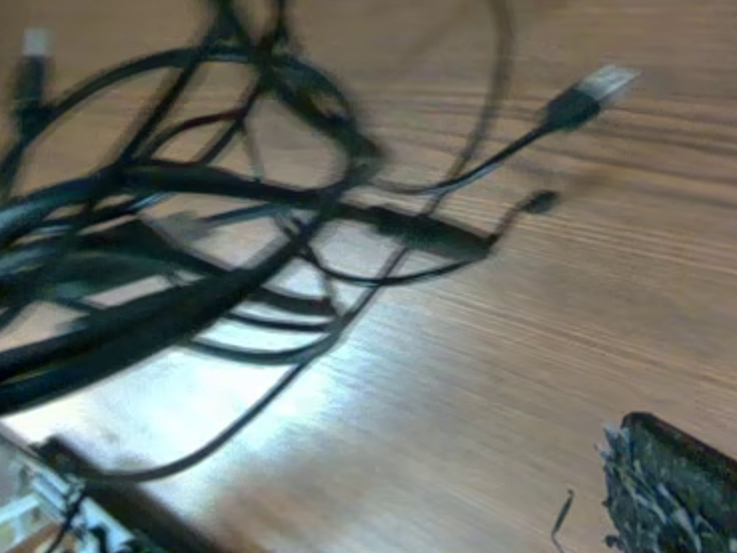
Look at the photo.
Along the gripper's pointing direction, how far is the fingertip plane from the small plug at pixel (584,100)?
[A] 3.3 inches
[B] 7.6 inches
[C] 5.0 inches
B
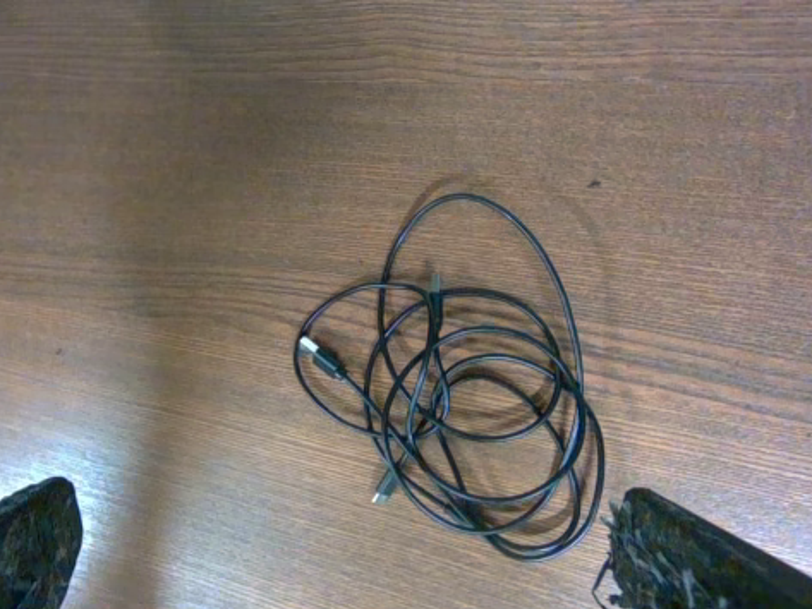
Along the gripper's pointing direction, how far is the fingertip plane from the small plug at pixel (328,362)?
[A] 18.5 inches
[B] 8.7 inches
B
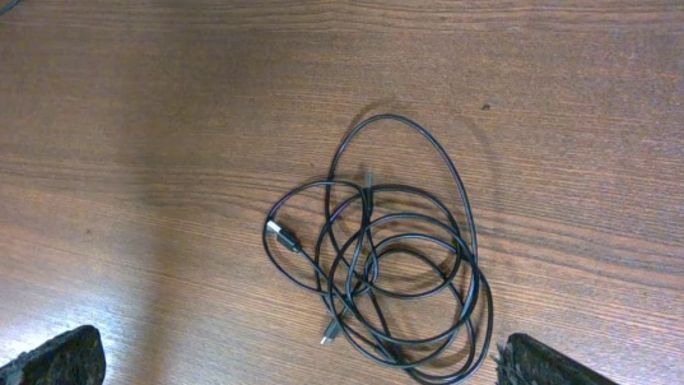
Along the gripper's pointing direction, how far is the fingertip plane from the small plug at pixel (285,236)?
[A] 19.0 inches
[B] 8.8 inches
B
